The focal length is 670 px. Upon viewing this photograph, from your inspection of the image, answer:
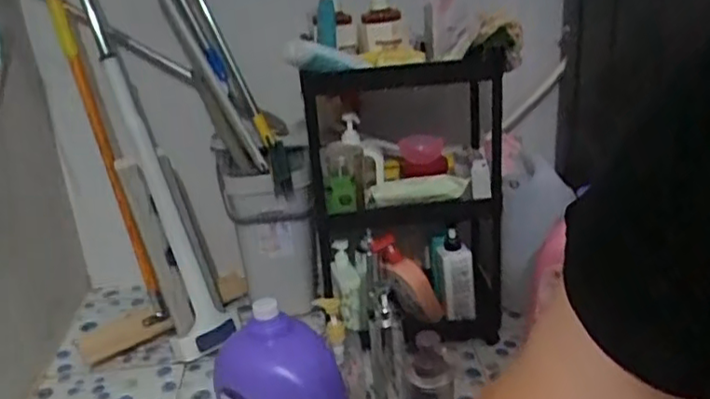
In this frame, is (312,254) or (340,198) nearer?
(340,198)

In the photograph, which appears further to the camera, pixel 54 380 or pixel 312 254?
pixel 312 254

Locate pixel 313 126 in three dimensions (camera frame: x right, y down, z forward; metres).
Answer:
(-0.080, -0.141, 1.285)

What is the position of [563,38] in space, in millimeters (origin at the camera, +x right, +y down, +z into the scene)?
(517, -399, 1654)

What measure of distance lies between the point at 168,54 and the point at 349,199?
1.887 feet

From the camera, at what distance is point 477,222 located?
1310 mm

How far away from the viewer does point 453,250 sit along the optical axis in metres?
1.341

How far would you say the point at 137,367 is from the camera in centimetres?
131.5

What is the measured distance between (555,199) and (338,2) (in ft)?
1.976

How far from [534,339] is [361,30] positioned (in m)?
1.037

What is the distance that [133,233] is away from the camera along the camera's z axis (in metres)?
1.293

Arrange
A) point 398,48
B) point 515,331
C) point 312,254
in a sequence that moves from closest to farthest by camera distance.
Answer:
1. point 398,48
2. point 515,331
3. point 312,254

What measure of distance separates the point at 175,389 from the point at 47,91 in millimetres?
589

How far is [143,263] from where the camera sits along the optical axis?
51.42 inches

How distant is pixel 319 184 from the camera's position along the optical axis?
132.5cm

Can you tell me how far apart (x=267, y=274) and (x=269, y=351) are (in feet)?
2.352

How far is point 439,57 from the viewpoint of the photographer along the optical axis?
4.068 feet

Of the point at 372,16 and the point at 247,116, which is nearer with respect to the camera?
the point at 372,16

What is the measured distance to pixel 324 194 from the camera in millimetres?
1294

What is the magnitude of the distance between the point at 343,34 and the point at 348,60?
5.1cm

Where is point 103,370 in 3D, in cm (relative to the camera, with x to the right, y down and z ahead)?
(-49.6, 33.8, 131.5)

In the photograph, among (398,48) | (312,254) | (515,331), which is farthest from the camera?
(312,254)

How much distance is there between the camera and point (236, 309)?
147.5cm
